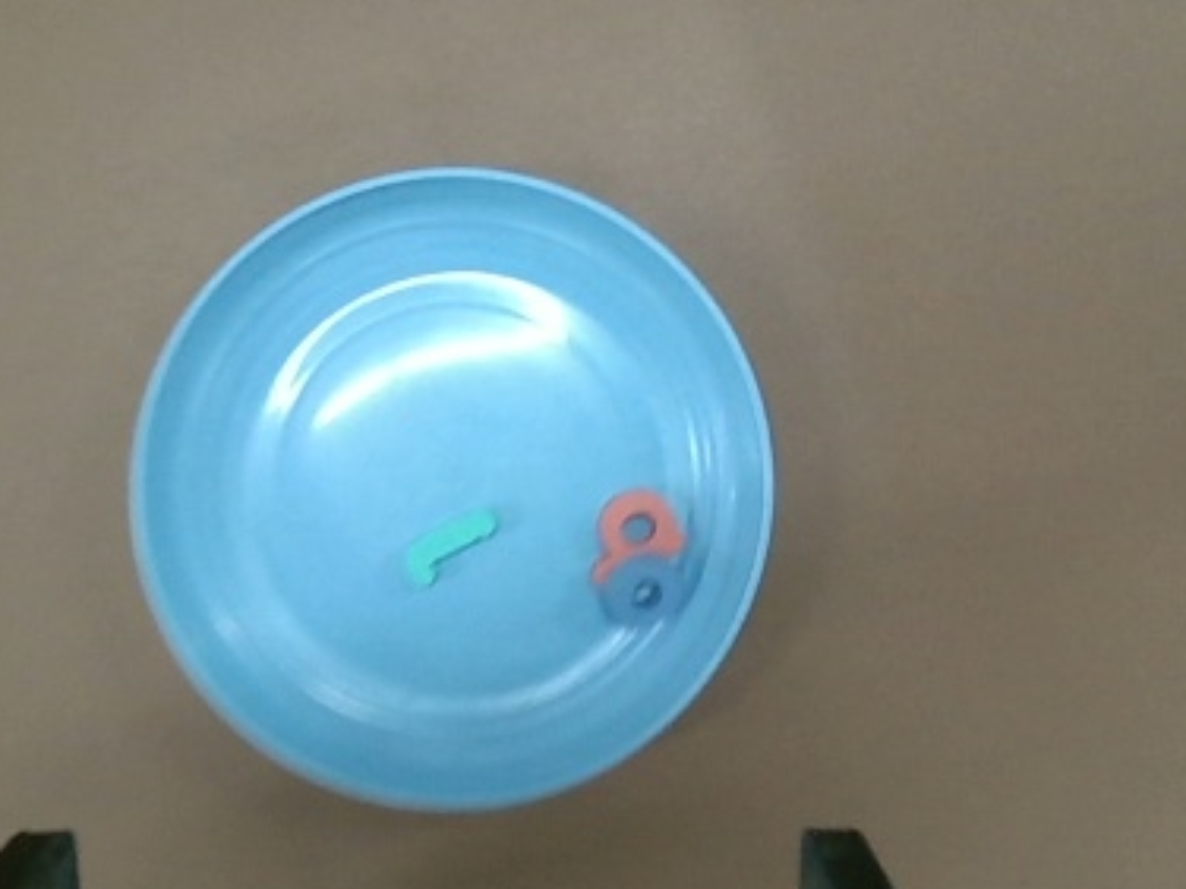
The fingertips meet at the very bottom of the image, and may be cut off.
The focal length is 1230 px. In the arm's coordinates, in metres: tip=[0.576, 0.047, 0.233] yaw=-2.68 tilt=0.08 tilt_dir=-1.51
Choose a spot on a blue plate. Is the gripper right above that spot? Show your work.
Blue plate: pixel (449, 540)
Spot straight below the gripper: (467, 580)
Error right in the picture ≈ -0.006 m
Error up in the picture ≈ 0.013 m
Picture right, in the arm's axes = (cos(yaw), sin(yaw)) = (cos(-2.68), sin(-2.68)) = (-0.895, -0.445)
Picture up, in the arm's axes = (-sin(yaw), cos(yaw)) = (0.445, -0.895)
Move = error right × picture right + error up × picture up = -0.006 × (-0.895, -0.445) + 0.013 × (0.445, -0.895) = (0.011, -0.009) m
New position = tip + move = (0.576, 0.047) + (0.011, -0.009) = (0.587, 0.038) m
Distance to move = √(0.011² + (-0.009)²) = 0.014 m
Lined up (within 0.02 m)? 0.014 < 0.02, so yes
